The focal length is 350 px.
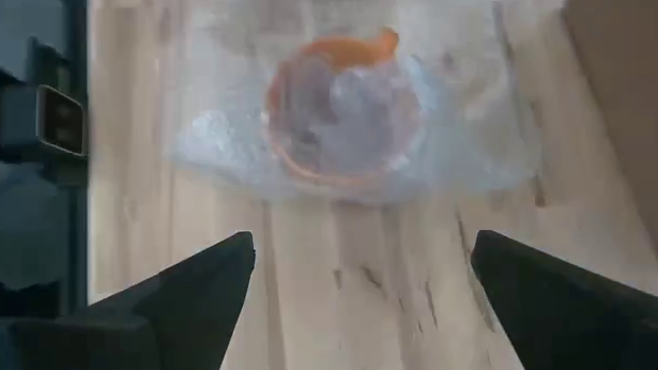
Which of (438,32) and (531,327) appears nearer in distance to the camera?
(531,327)

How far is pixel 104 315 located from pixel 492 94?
0.324 metres

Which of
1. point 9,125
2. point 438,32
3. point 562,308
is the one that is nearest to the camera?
point 562,308

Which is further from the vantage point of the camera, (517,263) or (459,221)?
(459,221)

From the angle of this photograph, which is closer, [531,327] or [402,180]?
[531,327]

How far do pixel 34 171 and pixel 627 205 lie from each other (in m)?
0.481

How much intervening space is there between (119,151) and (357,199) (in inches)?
7.64

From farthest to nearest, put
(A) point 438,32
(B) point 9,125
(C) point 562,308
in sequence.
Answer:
(A) point 438,32, (B) point 9,125, (C) point 562,308

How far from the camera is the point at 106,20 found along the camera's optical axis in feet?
0.964

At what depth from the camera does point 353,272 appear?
0.879 feet

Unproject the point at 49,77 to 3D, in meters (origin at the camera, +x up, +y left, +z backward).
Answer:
(0.086, 0.223, -0.274)

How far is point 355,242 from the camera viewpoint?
273 millimetres

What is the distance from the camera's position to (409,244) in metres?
0.275

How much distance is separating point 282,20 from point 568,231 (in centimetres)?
30.3

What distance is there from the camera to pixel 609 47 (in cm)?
28.6

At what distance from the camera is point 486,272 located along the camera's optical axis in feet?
0.326

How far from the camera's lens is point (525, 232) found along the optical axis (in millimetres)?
282

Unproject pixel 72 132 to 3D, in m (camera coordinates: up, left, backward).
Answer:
(0.039, 0.191, -0.256)

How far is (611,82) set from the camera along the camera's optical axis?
0.938 feet

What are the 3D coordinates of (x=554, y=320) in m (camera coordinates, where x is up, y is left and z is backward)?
(-0.029, -0.048, -0.073)

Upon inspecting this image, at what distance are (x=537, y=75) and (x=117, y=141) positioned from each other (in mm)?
367

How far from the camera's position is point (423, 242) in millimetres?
276

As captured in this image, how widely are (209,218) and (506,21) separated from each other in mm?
319
